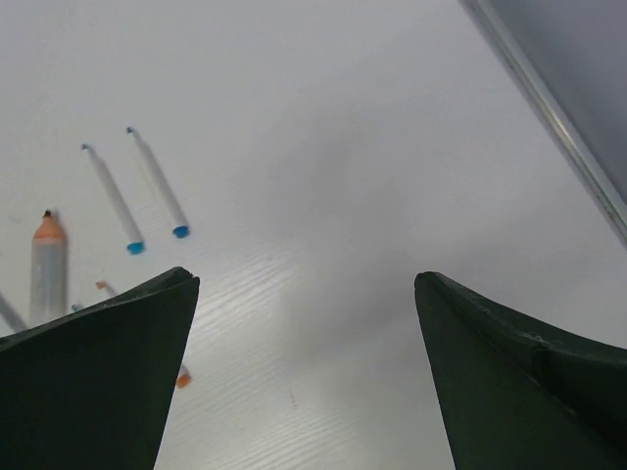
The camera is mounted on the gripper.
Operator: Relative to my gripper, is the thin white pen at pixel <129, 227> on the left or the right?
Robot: Left.
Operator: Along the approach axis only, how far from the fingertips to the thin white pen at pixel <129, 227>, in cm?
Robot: 13.1 cm.
